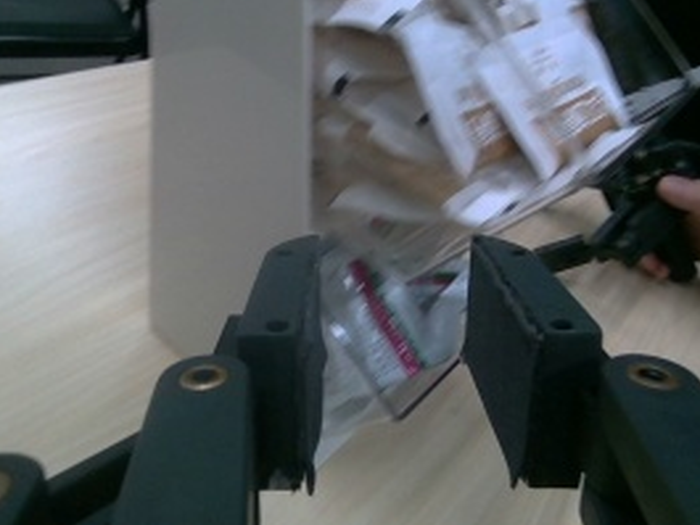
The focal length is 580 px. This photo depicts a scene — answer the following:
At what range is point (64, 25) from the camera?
1.117 m

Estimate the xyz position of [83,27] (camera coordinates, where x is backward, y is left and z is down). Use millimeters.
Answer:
(-1131, 538, -474)

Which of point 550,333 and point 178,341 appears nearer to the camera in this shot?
point 550,333

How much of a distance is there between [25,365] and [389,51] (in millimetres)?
241

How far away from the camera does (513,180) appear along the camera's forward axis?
0.183 m

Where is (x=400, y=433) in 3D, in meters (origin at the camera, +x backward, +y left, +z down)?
(-0.313, -0.027, 0.093)

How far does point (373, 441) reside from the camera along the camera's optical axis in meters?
0.305

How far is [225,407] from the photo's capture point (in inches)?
2.55

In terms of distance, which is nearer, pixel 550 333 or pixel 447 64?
pixel 550 333

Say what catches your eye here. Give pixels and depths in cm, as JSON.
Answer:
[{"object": "sachets", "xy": [492, 77], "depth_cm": 18.7}]

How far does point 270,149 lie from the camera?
20.2cm

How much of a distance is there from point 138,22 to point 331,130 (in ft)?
4.047

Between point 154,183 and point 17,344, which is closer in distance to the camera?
point 154,183

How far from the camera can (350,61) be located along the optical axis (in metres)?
0.180

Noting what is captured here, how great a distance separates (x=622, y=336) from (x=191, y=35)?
1.195 feet

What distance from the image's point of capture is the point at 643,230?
0.421 m

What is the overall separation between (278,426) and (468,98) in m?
0.131

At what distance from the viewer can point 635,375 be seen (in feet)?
0.231
